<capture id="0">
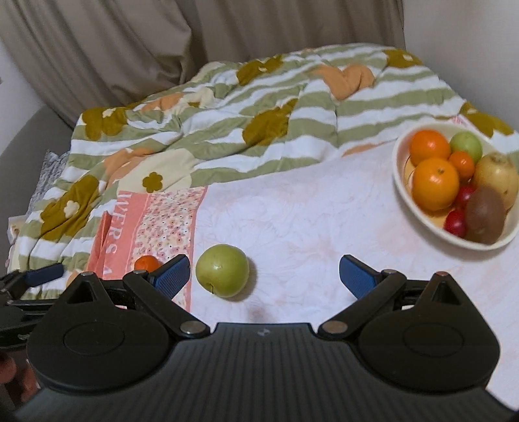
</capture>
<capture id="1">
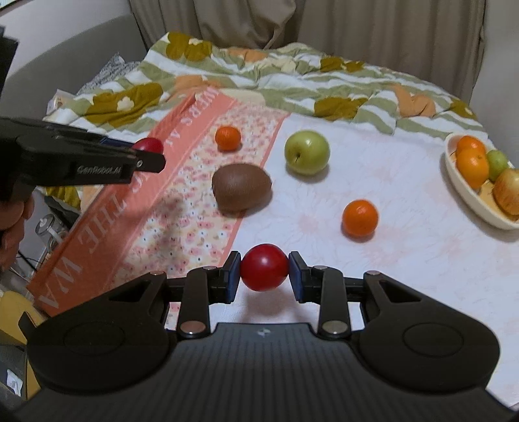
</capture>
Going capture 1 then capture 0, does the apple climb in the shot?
No
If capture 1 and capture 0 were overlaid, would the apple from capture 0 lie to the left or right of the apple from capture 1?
Left
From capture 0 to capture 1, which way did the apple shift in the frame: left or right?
Right
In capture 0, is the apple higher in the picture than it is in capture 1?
No
